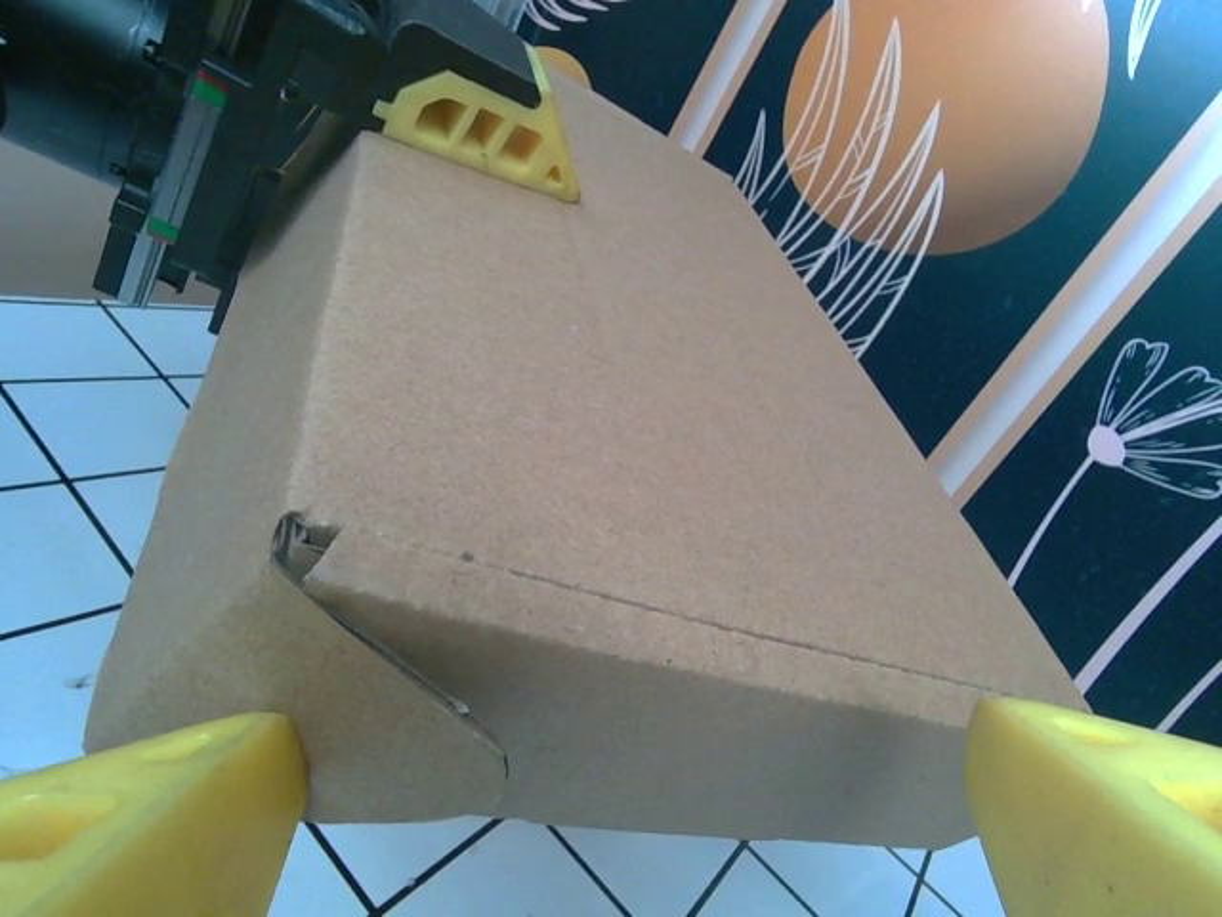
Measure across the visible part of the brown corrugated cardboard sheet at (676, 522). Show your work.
Actual span ≈ 17.8 cm
Edge pixels: (207, 377), (1039, 635)
Apparent span = √((1039 − 207)² + (635 − 377)²) = 871 px
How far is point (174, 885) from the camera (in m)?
0.07
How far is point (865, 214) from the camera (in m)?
0.59
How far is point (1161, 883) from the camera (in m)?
0.06
